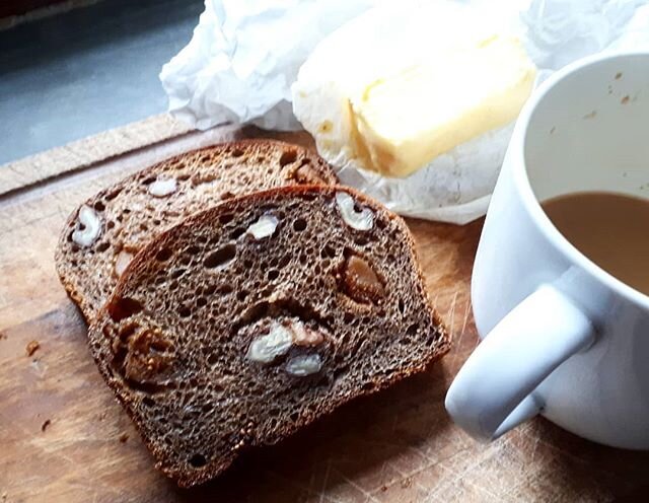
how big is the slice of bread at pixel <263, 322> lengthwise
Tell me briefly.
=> About 11.2cm.
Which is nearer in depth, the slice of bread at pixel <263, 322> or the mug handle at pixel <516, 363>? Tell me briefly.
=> Should be the mug handle.
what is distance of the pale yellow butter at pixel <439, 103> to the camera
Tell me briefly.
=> Maybe 47.3cm.
